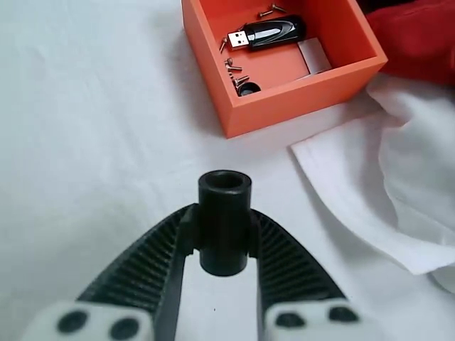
the USB stick breadth ... 2.0 cm
